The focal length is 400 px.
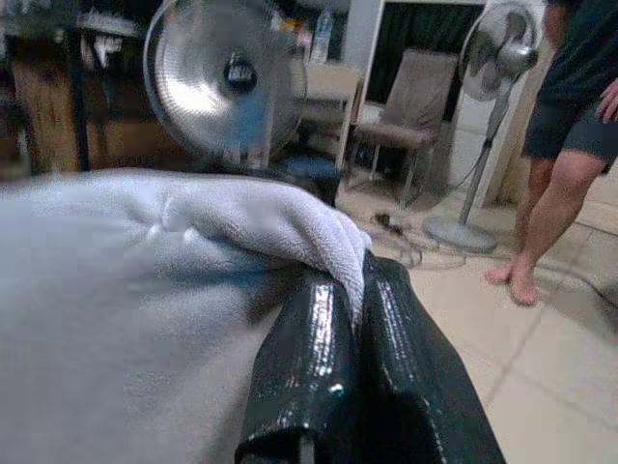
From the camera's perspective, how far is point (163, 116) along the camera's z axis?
941 millimetres

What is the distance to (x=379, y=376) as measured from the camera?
0.062 m

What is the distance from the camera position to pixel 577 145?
1152 mm

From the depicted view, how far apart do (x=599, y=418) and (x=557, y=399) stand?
0.089 m

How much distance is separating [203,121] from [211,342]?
0.967m

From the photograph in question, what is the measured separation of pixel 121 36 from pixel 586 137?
50.97 inches

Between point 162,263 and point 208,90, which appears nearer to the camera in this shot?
point 162,263

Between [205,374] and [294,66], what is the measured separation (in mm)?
1120

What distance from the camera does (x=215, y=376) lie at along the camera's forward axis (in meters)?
0.097

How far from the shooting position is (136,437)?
9.4cm

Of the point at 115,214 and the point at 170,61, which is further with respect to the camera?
the point at 170,61

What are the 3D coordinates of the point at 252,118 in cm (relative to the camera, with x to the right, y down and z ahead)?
(-16.1, -30.4, 104.7)

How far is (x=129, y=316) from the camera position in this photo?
0.107m

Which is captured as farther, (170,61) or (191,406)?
(170,61)

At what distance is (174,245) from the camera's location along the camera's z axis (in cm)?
11.0

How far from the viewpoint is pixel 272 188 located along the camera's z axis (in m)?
0.099

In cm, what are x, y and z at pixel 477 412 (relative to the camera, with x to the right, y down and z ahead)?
(2.6, 2.8, 6.1)

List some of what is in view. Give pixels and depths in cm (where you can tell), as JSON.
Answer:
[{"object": "standing fan", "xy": [492, 78]}, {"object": "grey fabric", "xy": [271, 218], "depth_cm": 9.2}]
